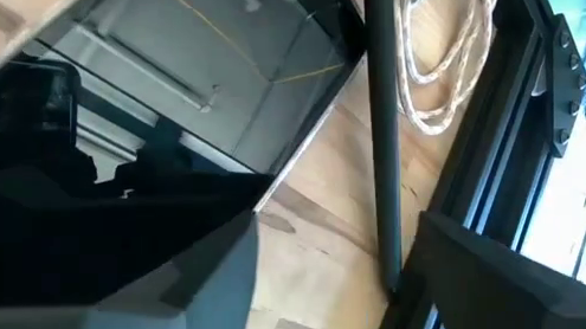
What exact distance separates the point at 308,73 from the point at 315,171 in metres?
0.034

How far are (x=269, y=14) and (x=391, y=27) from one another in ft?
0.127

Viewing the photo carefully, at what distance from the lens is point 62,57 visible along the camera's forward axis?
0.083 metres

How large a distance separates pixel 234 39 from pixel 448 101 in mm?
110

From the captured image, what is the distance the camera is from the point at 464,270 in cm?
8.0

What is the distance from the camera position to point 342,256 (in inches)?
5.86

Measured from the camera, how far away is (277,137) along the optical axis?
0.117 metres

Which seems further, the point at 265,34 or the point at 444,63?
the point at 444,63

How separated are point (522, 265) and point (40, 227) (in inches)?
3.81

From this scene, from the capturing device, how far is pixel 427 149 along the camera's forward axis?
173 millimetres

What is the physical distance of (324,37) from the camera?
123 millimetres

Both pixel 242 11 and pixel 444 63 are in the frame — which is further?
pixel 444 63

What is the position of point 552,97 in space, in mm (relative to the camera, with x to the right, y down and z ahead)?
(142, -37, 203)

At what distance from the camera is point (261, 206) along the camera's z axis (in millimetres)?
119

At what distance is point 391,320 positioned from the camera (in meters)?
0.167

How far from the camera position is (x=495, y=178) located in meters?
0.184

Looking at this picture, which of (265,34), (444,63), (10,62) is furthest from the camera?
(444,63)

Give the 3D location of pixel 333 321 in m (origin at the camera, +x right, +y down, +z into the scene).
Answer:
(0.016, 0.062, 0.149)

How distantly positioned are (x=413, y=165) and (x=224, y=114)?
0.097 m

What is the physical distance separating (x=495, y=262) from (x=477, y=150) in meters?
0.126

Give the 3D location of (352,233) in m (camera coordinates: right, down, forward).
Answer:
(0.023, 0.027, 0.151)

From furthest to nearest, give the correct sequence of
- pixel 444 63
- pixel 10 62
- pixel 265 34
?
pixel 444 63 → pixel 265 34 → pixel 10 62

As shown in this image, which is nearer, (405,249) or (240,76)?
(240,76)
